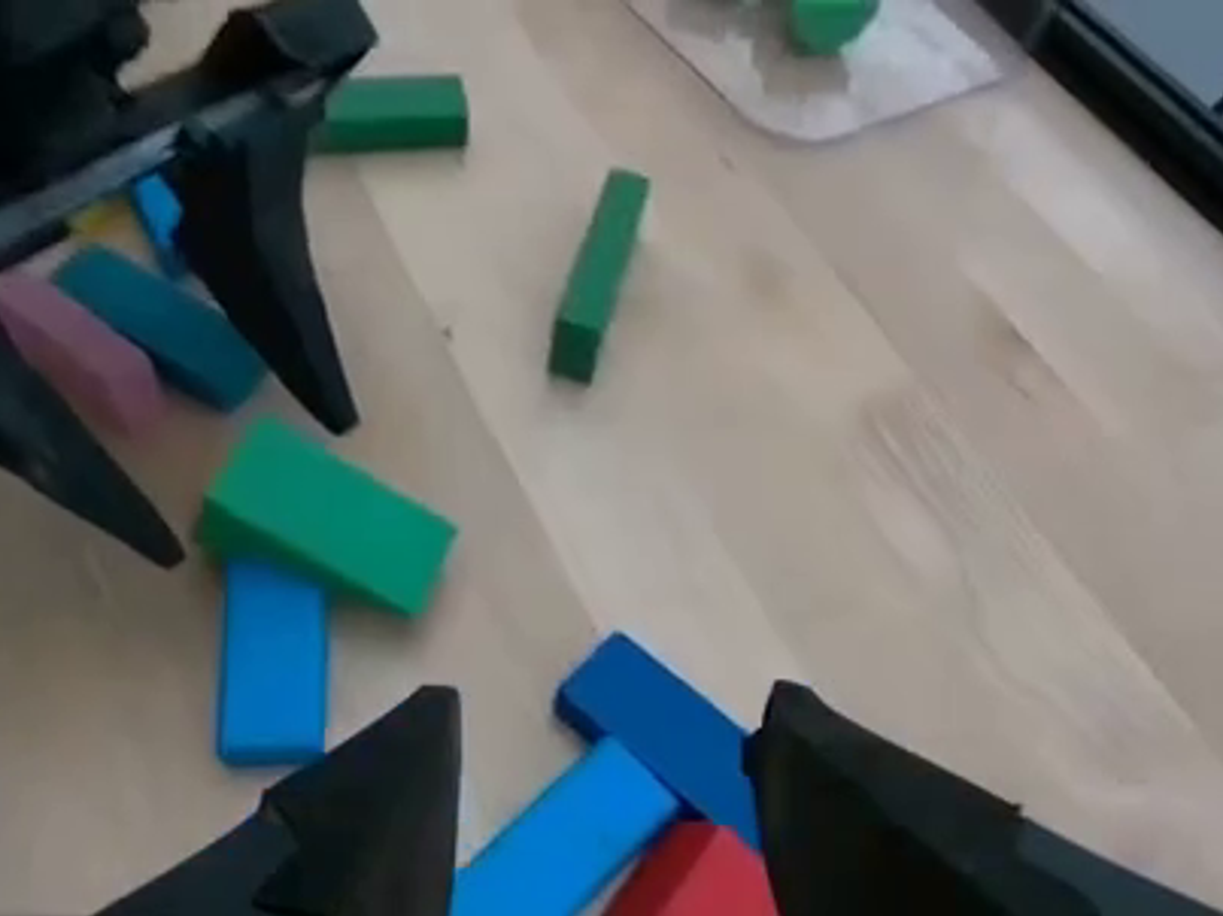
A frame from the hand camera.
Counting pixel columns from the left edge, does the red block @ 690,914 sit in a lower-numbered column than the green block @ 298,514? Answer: no
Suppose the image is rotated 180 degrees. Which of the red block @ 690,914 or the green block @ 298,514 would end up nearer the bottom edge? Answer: the green block
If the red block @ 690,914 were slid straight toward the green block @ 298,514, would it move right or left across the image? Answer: left
